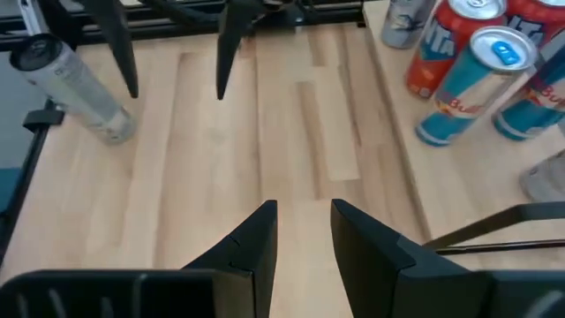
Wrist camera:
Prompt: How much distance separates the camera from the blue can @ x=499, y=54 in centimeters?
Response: The camera is 24.0 cm from the blue can @ x=499, y=54.

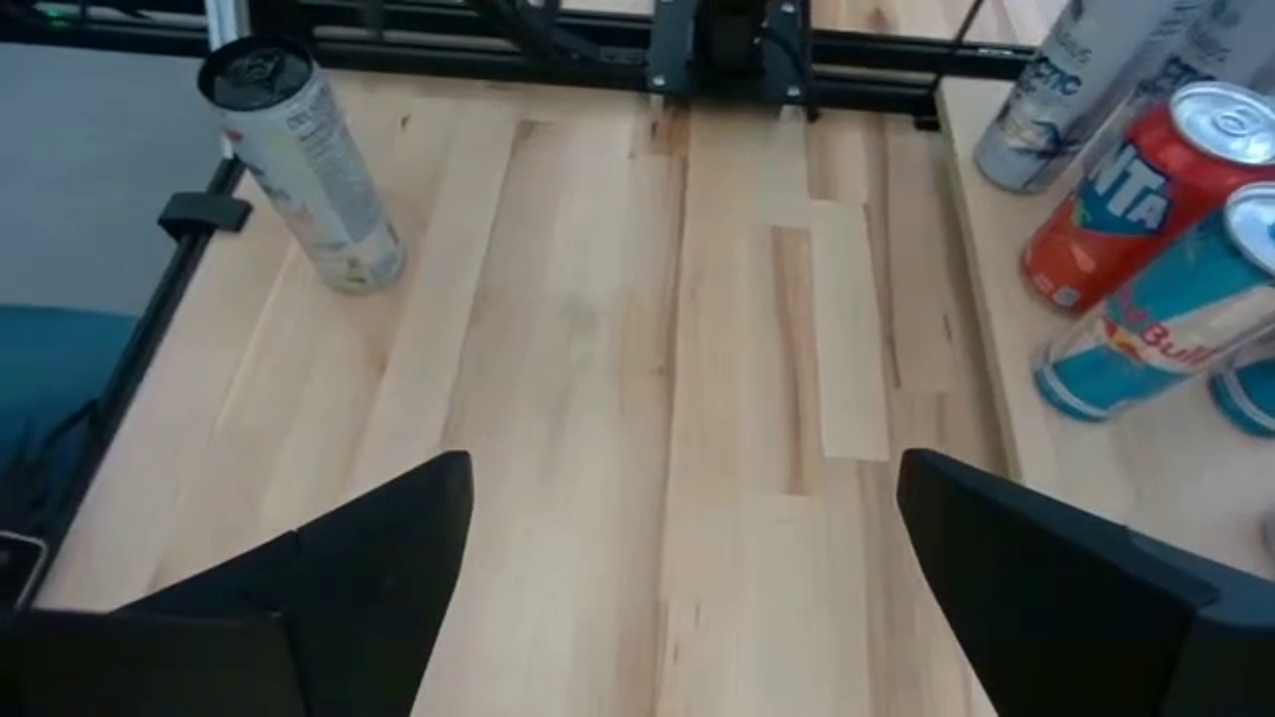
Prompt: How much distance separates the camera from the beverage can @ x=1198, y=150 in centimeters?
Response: The camera is 29.1 cm from the beverage can @ x=1198, y=150.

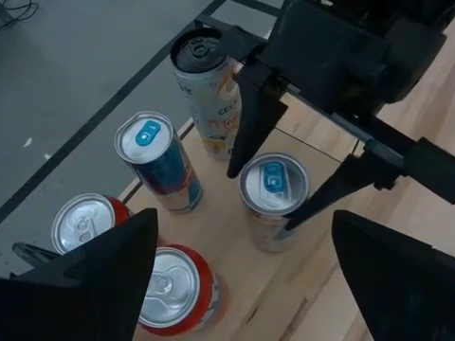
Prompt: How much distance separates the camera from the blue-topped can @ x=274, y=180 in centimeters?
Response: The camera is 22.6 cm from the blue-topped can @ x=274, y=180.

